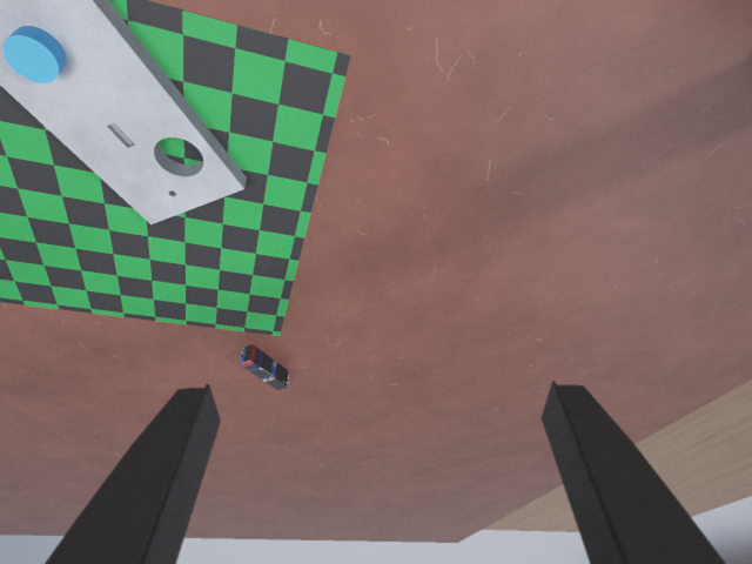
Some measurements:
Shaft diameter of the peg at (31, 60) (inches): 1 in
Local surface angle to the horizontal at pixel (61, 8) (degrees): 0 degrees
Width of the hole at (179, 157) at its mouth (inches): 1 in
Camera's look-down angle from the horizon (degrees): 40 degrees
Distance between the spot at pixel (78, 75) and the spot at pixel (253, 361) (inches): 11 in
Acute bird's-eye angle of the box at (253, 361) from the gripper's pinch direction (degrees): 64 degrees
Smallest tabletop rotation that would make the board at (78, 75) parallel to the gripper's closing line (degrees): 68 degrees
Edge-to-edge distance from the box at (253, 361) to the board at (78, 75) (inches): 7 in
